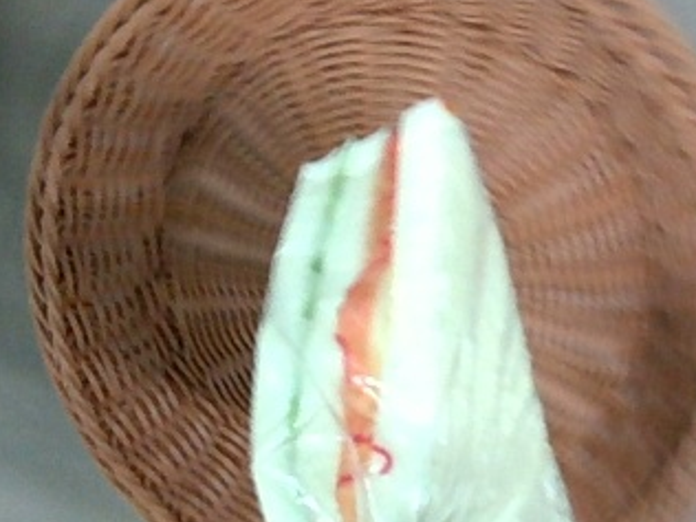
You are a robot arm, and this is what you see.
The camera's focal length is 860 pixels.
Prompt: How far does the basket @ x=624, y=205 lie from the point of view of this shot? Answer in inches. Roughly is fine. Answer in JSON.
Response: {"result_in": 13}

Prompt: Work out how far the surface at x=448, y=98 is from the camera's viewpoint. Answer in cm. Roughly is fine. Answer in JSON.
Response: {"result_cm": 34}

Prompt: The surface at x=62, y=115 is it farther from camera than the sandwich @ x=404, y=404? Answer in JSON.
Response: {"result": true}

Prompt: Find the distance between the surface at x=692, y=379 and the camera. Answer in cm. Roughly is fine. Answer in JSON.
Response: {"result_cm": 31}

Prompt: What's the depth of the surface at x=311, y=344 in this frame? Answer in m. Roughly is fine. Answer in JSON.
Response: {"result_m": 0.18}

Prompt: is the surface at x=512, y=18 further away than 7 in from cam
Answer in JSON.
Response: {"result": true}

